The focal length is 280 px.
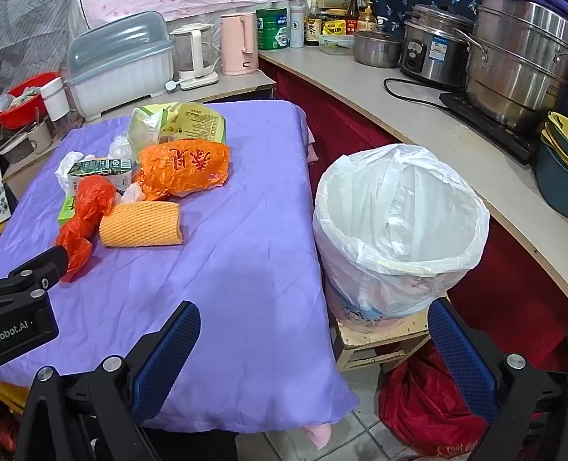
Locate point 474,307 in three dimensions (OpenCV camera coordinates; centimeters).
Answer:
(43.5, 18.4, 52.9)

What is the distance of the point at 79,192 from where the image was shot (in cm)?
34.4

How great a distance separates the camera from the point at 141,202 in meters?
0.357

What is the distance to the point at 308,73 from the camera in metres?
0.742

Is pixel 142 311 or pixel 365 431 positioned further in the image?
pixel 365 431

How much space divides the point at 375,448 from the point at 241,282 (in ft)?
2.738

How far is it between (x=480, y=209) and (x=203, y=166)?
16.69 inches

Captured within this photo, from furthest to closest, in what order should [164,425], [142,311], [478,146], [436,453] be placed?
[436,453], [478,146], [142,311], [164,425]

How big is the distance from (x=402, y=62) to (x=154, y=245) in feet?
2.869

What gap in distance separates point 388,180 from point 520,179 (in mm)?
285

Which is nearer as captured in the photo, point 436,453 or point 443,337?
point 443,337

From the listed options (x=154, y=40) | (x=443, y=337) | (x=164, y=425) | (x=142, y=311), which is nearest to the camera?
(x=443, y=337)

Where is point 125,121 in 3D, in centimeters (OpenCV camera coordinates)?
(-43.6, -28.8, 63.4)

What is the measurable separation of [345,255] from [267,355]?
14.5 cm

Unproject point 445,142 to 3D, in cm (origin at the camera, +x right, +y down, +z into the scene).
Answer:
(31.8, -17.7, 47.5)

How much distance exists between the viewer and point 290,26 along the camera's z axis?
3.072ft

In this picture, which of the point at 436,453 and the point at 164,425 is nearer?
the point at 164,425

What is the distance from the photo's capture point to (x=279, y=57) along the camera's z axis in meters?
0.897

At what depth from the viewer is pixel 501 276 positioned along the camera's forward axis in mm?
425

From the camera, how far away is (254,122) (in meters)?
0.596

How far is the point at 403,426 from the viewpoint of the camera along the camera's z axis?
2.126ft

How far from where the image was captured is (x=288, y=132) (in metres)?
0.564

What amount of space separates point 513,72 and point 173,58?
0.995m
